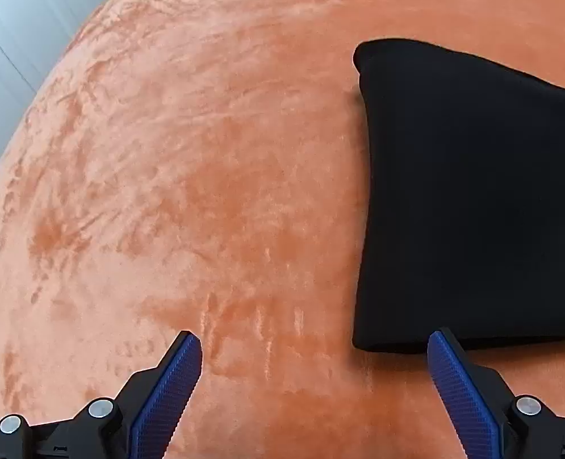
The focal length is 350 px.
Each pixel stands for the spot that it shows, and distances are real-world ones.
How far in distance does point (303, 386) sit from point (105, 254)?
0.19 m

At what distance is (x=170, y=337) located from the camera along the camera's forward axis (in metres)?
0.22

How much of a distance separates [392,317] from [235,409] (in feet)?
0.35

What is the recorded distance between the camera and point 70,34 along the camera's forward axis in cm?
108.2

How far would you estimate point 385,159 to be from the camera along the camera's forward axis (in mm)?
221

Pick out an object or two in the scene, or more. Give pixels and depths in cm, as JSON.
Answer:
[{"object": "orange bed cover", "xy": [201, 158], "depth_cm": 29.2}]

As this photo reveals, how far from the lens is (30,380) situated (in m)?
0.22

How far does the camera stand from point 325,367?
7.61 inches

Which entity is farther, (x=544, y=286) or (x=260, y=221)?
(x=260, y=221)

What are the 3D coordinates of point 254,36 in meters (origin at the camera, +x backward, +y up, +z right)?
(-0.372, 0.228, -0.037)

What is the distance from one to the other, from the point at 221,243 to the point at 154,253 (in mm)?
56

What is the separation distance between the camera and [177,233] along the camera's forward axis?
10.28 inches

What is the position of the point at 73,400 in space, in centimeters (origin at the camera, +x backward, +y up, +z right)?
(-20.9, -12.4, -16.2)

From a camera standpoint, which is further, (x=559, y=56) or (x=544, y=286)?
(x=559, y=56)

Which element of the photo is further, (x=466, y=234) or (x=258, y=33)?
(x=258, y=33)

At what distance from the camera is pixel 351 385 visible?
18.5 cm

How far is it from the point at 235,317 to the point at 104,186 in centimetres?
18.9

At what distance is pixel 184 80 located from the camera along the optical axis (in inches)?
13.92
